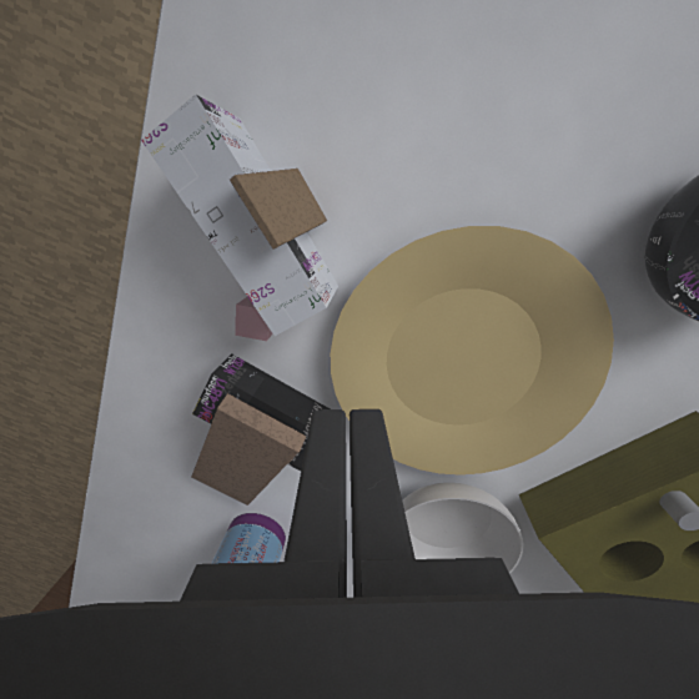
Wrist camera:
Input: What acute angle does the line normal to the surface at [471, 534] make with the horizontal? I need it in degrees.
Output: 89°.
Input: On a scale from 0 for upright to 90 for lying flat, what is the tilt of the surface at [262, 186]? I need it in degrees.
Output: 12°.
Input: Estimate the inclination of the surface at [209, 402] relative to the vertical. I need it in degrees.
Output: 90°.
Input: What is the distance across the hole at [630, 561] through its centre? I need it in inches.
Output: 2.0 inches.
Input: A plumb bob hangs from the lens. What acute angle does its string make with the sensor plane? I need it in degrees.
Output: 66°.
